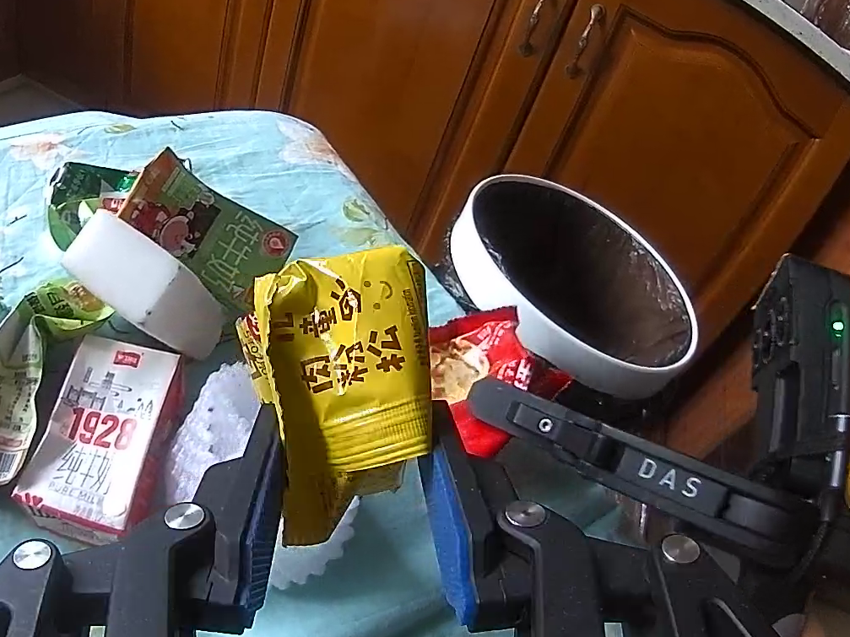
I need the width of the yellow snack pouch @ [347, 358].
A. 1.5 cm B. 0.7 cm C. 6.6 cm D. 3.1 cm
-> D.
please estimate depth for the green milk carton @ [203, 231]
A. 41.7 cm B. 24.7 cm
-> B.
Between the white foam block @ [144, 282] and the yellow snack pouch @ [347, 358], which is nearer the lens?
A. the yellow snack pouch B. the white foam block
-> A.
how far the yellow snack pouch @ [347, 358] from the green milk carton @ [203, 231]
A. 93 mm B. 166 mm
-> B.
